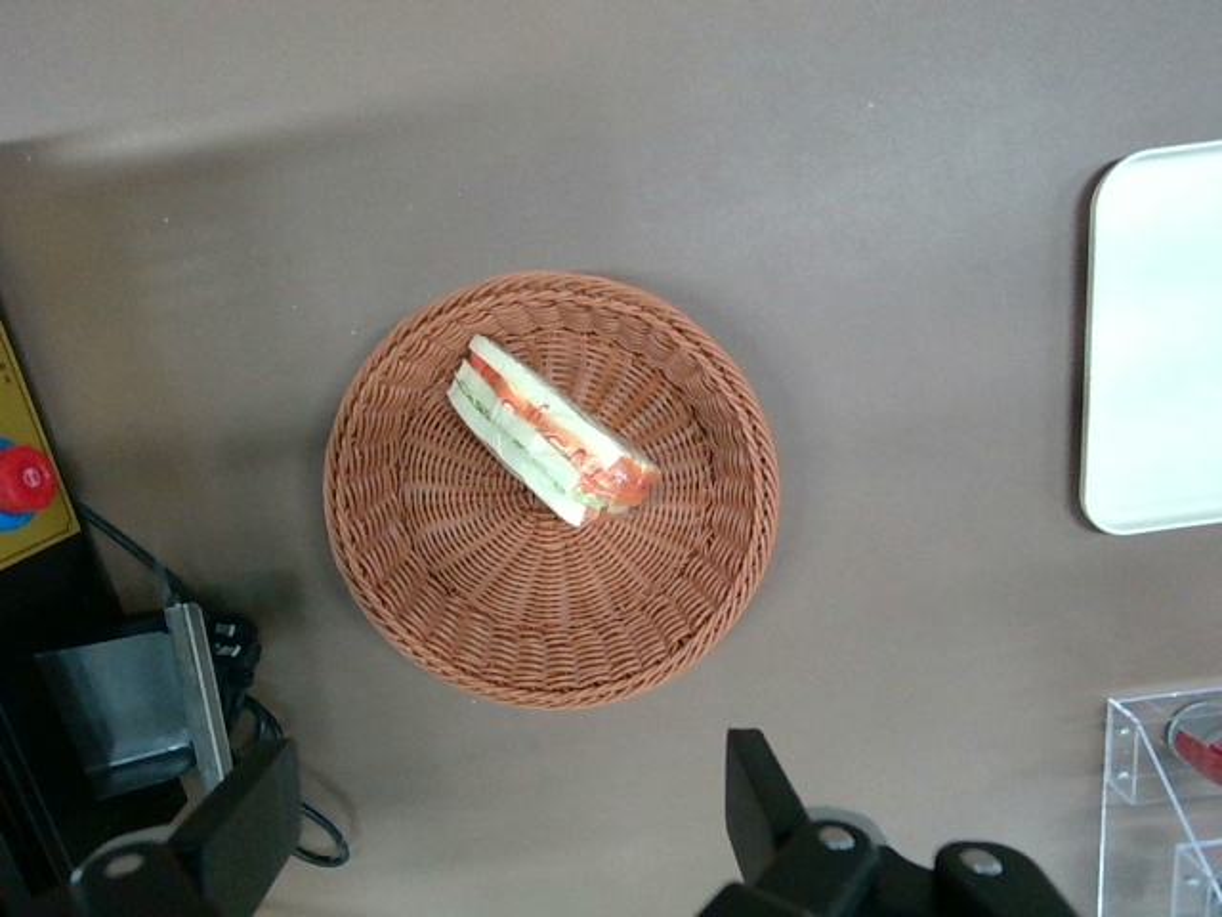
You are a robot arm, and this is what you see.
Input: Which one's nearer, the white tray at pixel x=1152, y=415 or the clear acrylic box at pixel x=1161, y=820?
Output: the white tray
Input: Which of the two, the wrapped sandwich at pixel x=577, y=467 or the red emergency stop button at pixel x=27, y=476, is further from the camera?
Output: the red emergency stop button
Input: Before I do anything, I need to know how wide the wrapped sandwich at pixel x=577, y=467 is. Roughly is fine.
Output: 2 inches
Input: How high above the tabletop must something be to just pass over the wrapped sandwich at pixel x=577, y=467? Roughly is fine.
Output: 5 inches
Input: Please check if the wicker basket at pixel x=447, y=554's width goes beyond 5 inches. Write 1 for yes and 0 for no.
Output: 1
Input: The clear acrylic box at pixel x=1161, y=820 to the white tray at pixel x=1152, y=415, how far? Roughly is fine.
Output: 14 inches
